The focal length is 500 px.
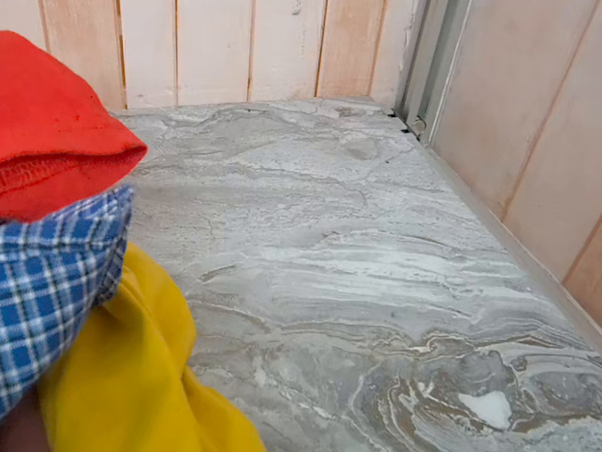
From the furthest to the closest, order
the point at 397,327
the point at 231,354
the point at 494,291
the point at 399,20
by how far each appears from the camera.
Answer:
the point at 399,20 → the point at 494,291 → the point at 397,327 → the point at 231,354

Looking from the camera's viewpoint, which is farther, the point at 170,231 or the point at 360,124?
the point at 360,124

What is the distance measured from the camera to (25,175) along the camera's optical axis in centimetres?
13.2

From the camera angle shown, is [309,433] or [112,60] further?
[112,60]

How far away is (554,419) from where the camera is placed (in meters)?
0.252

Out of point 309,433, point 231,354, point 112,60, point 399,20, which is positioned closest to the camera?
point 309,433

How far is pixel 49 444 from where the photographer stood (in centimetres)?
12.3

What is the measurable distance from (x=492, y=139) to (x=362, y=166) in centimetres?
12.9

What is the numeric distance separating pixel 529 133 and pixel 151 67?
315 millimetres

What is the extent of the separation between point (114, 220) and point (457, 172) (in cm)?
44.2

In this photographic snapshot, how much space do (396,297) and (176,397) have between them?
190mm

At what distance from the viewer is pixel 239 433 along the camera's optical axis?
0.159 meters

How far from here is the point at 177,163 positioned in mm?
379

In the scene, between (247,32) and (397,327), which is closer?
(397,327)

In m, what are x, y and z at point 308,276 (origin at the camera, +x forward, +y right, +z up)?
(0.300, 0.002, -0.028)

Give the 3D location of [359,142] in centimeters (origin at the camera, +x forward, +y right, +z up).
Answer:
(43.2, 4.3, 6.4)

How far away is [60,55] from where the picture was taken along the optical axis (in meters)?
0.416

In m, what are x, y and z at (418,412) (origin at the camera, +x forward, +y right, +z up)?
(0.241, 0.050, -0.079)

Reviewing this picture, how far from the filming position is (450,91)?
0.510 metres

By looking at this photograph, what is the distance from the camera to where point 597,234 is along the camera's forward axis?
0.380m

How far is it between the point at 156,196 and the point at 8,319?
256 mm

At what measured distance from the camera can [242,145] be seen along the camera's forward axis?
1.350ft

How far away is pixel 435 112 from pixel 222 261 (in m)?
0.303
